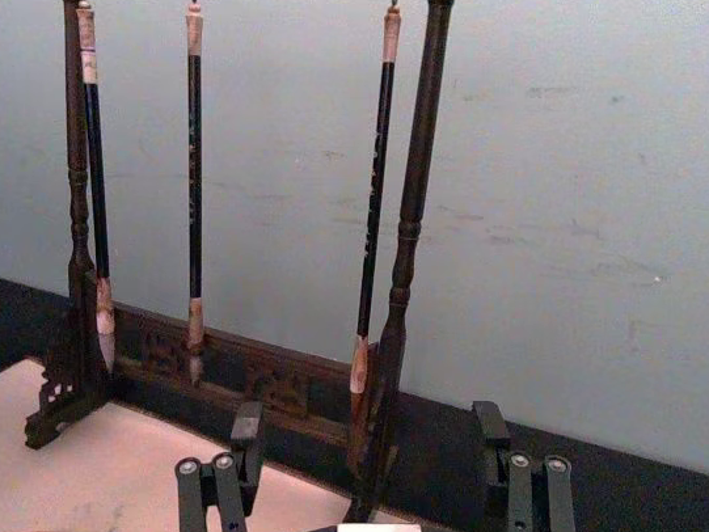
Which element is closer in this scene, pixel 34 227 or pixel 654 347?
pixel 654 347

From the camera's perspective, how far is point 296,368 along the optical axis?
0.35 m

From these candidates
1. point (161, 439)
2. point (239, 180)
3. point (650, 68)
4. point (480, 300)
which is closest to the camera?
point (650, 68)

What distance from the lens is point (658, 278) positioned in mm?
401

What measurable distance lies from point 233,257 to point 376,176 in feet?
0.98

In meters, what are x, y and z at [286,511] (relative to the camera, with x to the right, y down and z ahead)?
(-0.047, 0.168, 0.353)

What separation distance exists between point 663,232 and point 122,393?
18.43 inches

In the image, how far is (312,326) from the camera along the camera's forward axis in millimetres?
529

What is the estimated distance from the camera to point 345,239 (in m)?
0.49

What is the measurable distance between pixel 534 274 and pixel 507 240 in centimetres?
3.6

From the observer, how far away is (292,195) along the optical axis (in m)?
0.50

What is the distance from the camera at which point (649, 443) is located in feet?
1.44

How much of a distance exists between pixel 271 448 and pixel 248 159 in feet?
0.89

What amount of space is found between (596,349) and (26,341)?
0.56 m

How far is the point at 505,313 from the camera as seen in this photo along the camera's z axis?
45.3cm

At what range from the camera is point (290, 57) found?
0.46m

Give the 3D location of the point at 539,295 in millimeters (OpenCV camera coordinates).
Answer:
(156, 25, 438)

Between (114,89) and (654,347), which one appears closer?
(654,347)

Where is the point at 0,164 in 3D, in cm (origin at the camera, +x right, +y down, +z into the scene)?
(-45.1, -13.0, 64.1)

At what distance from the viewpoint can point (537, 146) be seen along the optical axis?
15.94 inches

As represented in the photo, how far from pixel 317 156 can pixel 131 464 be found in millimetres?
297

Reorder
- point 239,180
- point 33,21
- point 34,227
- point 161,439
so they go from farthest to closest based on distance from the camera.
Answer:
1. point 34,227
2. point 33,21
3. point 239,180
4. point 161,439

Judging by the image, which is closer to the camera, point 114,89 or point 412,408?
point 412,408
